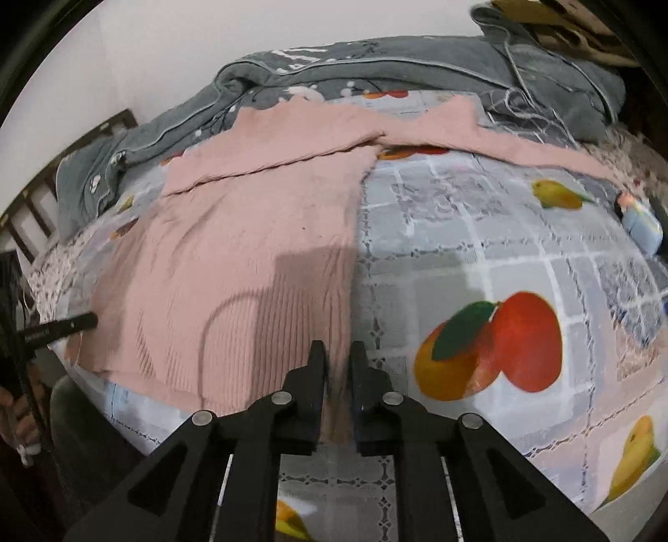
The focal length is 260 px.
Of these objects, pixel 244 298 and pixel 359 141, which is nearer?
pixel 244 298

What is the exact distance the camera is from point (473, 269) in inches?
4.92

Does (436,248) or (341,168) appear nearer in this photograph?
(436,248)

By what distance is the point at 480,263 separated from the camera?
125 mm

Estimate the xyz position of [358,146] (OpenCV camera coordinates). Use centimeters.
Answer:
(2.4, -16.8, 28.0)

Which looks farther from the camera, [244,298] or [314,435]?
[244,298]

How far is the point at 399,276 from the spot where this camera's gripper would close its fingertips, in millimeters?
51

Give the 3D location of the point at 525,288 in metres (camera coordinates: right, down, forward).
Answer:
(0.100, 0.002, 0.112)

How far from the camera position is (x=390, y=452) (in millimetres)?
65

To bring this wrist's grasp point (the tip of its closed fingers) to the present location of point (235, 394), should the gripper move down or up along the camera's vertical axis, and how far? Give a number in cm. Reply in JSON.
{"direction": "down", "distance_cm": 1.9}

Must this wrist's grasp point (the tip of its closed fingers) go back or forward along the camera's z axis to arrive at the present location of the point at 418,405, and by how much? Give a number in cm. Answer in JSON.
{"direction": "back", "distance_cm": 5.6}

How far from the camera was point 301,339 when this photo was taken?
12.2cm

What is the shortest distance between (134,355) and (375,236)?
0.202 meters

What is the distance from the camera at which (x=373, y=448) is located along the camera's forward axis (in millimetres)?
65

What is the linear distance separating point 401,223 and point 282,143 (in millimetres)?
280

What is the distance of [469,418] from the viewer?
0.207 ft

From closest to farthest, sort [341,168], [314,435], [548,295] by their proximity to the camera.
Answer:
1. [314,435]
2. [548,295]
3. [341,168]

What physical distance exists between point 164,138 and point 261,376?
2.268 ft

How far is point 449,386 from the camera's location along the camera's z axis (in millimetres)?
109

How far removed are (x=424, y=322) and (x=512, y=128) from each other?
0.389m

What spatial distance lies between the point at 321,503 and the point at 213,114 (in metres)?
0.690

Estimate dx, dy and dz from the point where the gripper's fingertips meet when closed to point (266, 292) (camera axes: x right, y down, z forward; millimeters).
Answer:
(-41, -32, 11)

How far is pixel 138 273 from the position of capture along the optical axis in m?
0.200

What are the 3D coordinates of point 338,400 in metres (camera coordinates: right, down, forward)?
(0.000, 0.050, 0.103)

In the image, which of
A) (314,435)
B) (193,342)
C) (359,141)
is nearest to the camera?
(314,435)

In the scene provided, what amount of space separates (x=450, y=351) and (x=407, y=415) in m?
0.057

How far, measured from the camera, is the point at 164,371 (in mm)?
133
